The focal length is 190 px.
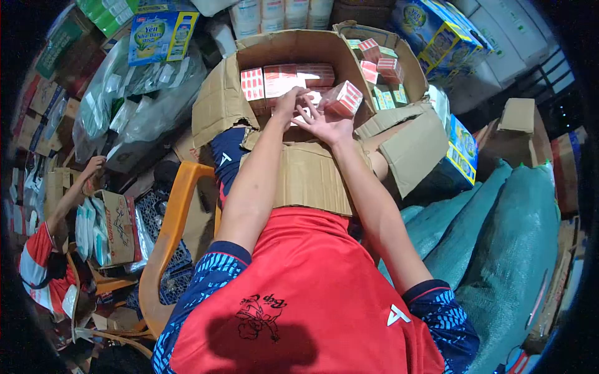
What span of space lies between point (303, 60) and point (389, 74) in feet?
1.157

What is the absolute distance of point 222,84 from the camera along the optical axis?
0.460 metres

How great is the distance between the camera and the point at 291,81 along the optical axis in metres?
0.564

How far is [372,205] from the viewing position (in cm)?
35.9

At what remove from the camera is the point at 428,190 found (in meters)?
0.720

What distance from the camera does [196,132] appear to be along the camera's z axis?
479 mm

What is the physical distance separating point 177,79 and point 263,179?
65.2cm

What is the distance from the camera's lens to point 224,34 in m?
0.636

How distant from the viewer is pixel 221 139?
45.6cm

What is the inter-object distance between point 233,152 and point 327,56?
50.3 centimetres

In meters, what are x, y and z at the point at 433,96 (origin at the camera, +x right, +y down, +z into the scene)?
(0.548, -0.373, 0.577)

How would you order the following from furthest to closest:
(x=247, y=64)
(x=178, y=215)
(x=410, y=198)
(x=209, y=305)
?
(x=410, y=198), (x=247, y=64), (x=178, y=215), (x=209, y=305)

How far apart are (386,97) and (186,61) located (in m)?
0.817

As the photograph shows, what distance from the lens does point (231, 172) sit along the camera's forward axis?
0.424 meters

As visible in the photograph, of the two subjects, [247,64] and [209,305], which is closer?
[209,305]

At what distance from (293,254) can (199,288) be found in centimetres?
15.0

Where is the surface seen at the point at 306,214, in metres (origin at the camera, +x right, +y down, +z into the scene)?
(0.013, 0.049, 0.347)

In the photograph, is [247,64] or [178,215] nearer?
[178,215]

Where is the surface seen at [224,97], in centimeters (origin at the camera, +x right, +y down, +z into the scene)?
(-20.7, -24.9, 45.7)

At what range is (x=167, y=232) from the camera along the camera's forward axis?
0.359m

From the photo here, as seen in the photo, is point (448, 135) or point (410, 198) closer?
point (448, 135)

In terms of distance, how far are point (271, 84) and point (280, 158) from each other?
32.2 centimetres

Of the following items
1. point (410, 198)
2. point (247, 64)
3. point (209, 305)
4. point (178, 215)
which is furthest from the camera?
point (410, 198)
